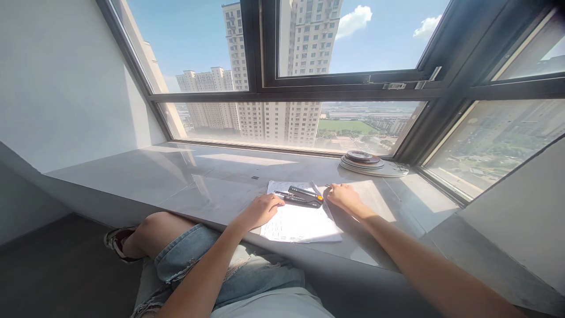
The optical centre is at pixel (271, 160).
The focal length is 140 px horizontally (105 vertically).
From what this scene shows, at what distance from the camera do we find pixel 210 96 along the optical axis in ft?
2.93

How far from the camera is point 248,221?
36.3cm

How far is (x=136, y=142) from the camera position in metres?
1.07

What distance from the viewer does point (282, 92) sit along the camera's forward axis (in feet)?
2.45

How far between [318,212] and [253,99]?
84.2cm

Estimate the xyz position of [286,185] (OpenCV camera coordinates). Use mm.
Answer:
(63, 141, 574)

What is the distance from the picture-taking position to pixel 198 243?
14.78 inches

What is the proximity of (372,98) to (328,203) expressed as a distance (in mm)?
677

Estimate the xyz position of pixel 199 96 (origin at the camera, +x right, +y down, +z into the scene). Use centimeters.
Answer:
(-47.9, -56.0, 91.2)

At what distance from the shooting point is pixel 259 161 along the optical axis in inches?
30.97

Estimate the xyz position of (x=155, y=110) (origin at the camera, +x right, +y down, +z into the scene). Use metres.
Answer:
(-0.913, -0.513, 1.077)

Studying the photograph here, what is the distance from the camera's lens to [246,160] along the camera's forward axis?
2.635 ft

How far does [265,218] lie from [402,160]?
88.2 centimetres

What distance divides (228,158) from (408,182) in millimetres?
910

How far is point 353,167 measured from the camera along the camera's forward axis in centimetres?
70.3

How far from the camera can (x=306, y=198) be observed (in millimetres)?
460
